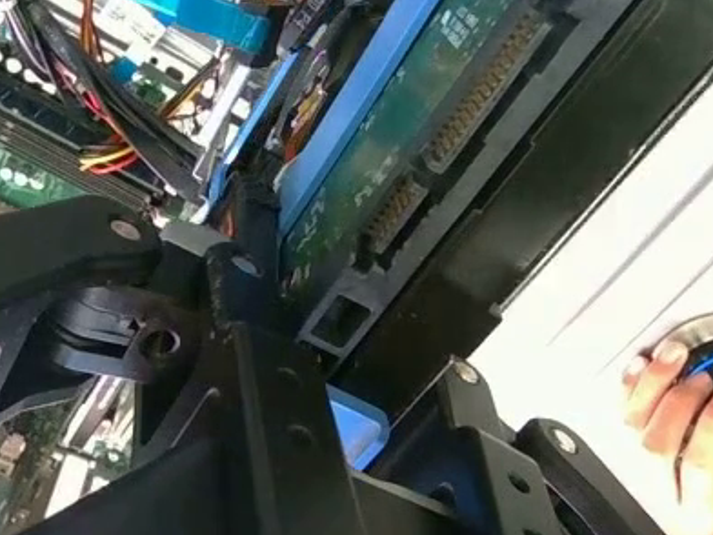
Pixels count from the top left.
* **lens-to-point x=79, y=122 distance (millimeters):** 328
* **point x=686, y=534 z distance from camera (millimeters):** 461
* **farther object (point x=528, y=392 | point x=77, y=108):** point x=528, y=392
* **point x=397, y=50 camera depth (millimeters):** 128
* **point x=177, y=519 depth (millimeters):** 69
